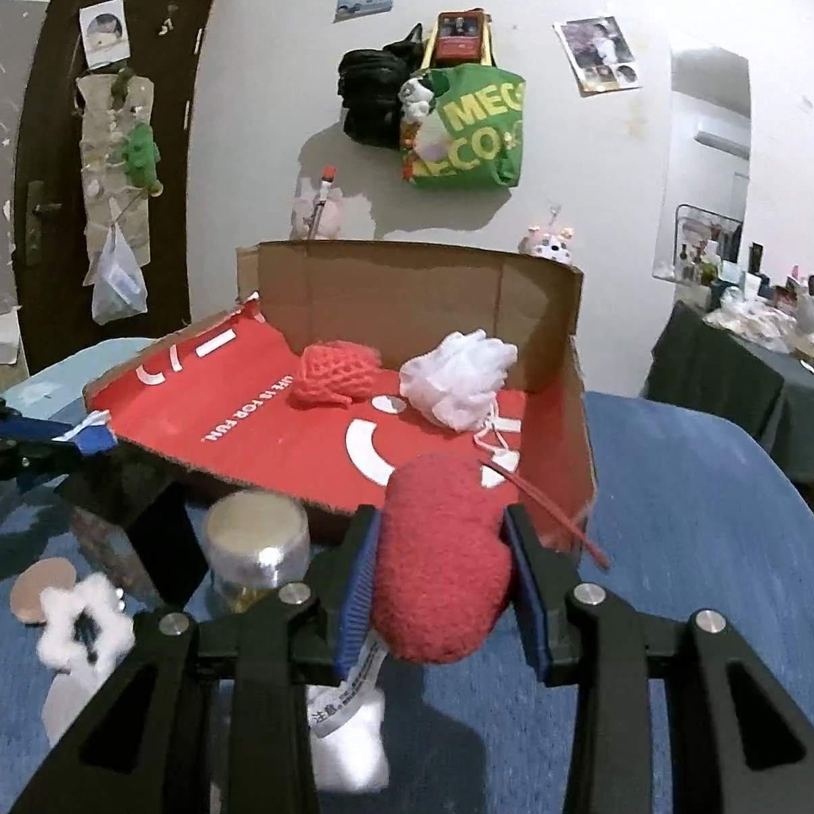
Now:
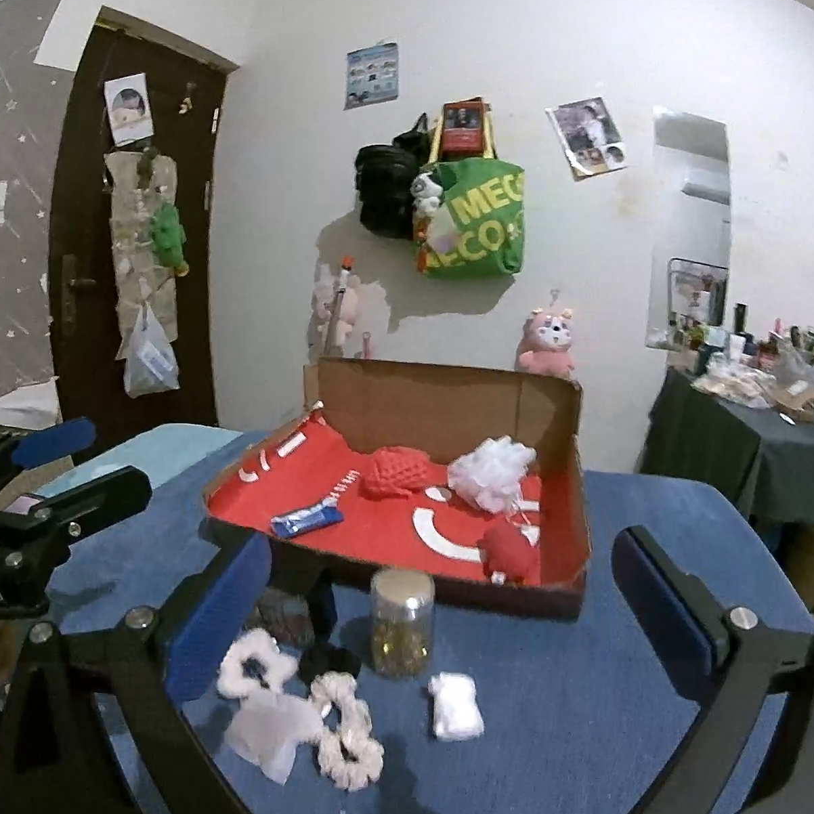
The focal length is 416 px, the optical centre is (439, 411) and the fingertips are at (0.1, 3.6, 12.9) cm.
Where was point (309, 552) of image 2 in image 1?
[177, 467]
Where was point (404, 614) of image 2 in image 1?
[258, 574]
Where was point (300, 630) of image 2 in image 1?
[140, 581]
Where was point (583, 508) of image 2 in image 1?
[583, 429]
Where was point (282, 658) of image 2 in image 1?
[121, 620]
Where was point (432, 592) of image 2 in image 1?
[305, 537]
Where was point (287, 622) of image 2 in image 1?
[125, 566]
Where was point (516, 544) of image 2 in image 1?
[479, 470]
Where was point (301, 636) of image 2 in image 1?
[145, 590]
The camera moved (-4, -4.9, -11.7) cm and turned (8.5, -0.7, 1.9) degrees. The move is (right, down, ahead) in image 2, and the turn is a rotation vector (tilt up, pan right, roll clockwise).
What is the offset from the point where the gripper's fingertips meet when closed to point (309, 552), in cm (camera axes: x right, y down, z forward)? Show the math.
Same point in image 1: (177, 467)
Lens distortion: too large to triangulate
Depth by eye ≈ 32.2 cm
Right of the camera ≈ -10.9 cm
Down from the camera ≈ 11.8 cm
Offset = (right, down, depth) − fingertips = (-10.9, 11.8, 32.2) − (0.1, 3.6, 12.9) = (-11.0, 8.2, 19.3) cm
Would the fingertips close on that exact spot? no
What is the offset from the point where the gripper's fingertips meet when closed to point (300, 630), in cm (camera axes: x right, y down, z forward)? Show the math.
Same point in image 1: (140, 581)
Lens distortion: too large to triangulate
Depth by eye ≈ 25.2 cm
Right of the camera ≈ -9.8 cm
Down from the camera ≈ 15.4 cm
Offset = (right, down, depth) − fingertips = (-9.8, 15.4, 25.2) − (0.1, 3.6, 12.9) = (-9.9, 11.8, 12.3) cm
Would the fingertips close on that exact spot? no
